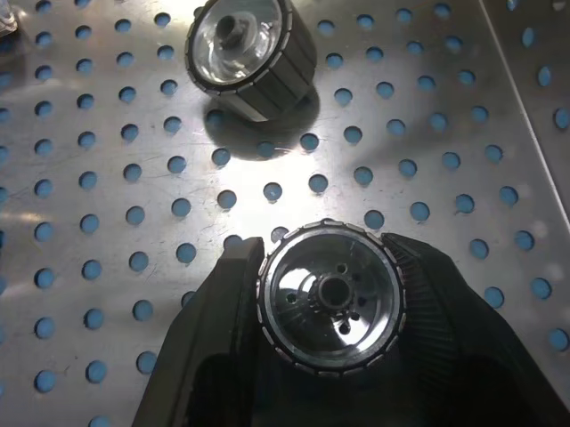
Prompt: Farther one, the surface at x=122, y=353 or the surface at x=167, y=20? Reply in plain English.
Response: The surface at x=167, y=20 is more distant.

Prompt: Work out how far the surface at x=500, y=104 is from the camera's viewpoint. No need to be exact. Reply in plain English.
Response: 119 millimetres, roughly.

Prompt: How far does the camera sit from the roller at x=332, y=301? No need to be exact. Reply in plain English.
Response: I'd say 89 millimetres.

Prompt: Find which of the surface at x=47, y=307 and the surface at x=137, y=69 lies farther from the camera. Reply in plain English.
Response: The surface at x=137, y=69 is deeper.

